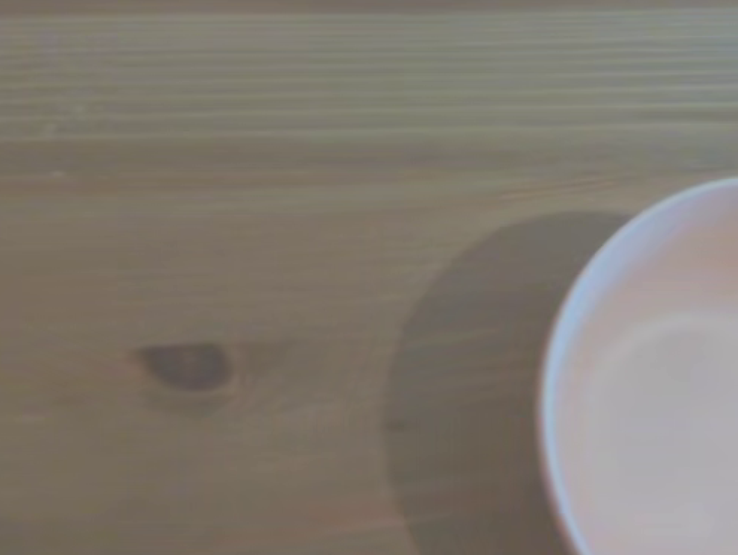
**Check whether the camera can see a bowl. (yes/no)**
Yes

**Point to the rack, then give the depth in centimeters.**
Not in frame

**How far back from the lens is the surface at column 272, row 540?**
24.5 centimeters

